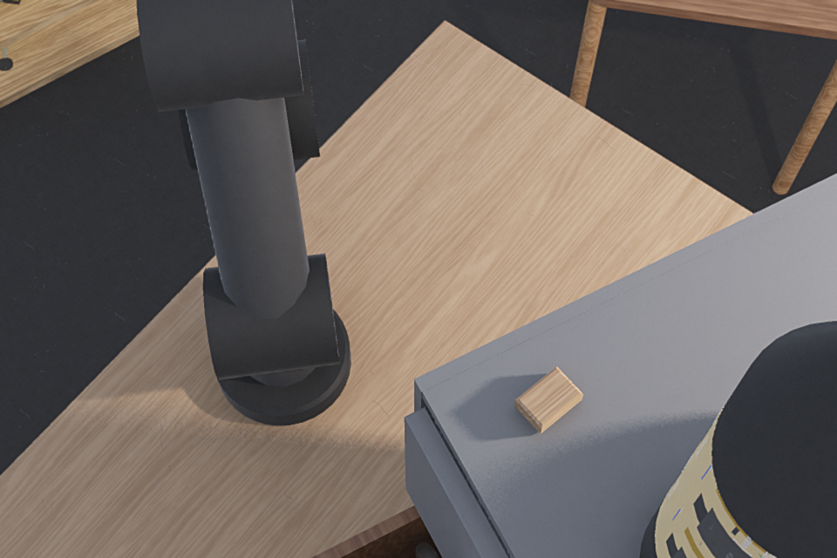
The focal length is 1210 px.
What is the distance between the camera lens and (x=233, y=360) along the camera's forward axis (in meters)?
1.046

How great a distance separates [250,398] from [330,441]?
8.6 cm

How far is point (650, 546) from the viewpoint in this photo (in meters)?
0.529

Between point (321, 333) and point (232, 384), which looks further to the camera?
point (232, 384)

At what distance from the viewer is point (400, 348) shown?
1.191 metres

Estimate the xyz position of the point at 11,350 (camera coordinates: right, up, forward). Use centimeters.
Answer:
(-66.9, -11.7, 199.6)

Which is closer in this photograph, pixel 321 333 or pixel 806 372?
pixel 806 372

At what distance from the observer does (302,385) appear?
1.136 metres

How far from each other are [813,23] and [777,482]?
1492 mm

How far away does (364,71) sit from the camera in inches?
88.53

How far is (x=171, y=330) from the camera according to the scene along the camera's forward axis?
3.935ft

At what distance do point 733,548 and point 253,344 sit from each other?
0.666 metres

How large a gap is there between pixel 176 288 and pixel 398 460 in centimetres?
100.0

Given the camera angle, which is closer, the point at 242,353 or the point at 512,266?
the point at 242,353

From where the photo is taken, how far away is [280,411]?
3.693 ft

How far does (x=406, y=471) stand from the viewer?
670mm

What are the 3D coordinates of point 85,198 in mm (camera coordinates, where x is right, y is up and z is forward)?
(-584, 141, 2126)
